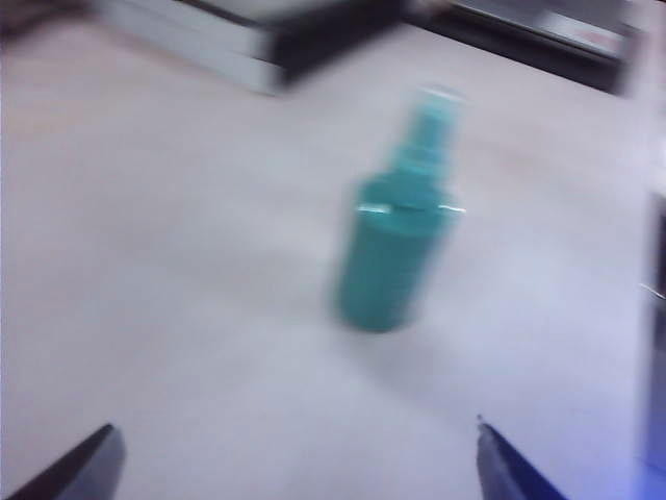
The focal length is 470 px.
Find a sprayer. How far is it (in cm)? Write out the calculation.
Location: (398, 240)
Edges: (360, 189), (444, 232)
Apparent span = √((444 - 360)² + (232 - 189)²) = 94 px
Real span ≈ 4.2 cm
Depth = focal length × real span / apparent span = 470 × 4.2 / 94 = 21.0 cm
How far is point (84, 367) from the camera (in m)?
0.205
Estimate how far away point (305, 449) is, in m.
0.195
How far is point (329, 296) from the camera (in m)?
0.257
